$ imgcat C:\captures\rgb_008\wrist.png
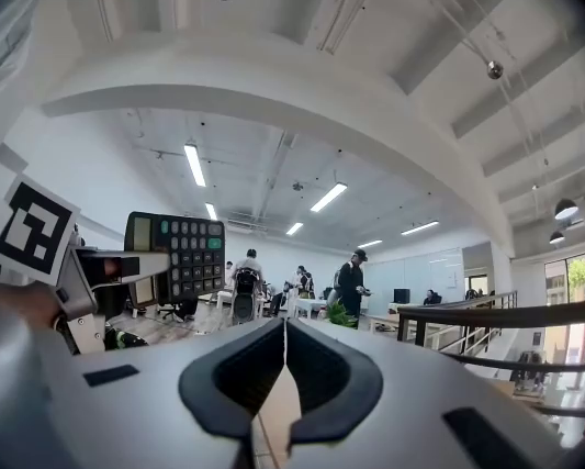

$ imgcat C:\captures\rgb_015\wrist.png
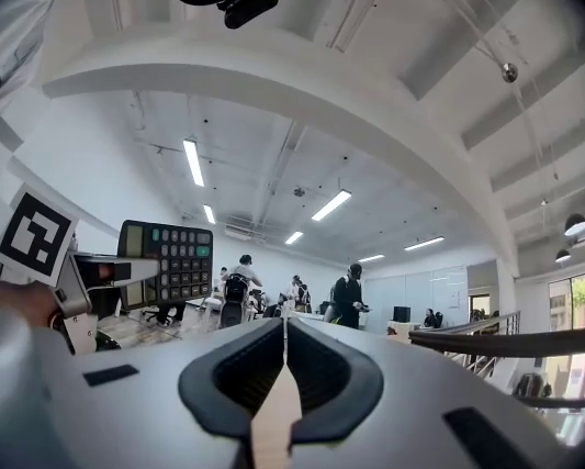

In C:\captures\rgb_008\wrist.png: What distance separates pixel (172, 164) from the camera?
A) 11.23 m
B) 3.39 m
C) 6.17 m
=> B
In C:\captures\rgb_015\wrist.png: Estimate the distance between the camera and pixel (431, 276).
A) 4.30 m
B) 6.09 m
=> A
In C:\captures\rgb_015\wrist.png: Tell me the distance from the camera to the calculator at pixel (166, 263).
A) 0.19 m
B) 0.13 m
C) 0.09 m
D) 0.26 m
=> A
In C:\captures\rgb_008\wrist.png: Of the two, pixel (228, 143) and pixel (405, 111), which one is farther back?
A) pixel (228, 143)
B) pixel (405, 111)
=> A
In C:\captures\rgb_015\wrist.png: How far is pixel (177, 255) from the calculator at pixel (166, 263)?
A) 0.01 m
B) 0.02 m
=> B
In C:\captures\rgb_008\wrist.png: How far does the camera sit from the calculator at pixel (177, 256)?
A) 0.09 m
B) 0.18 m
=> B
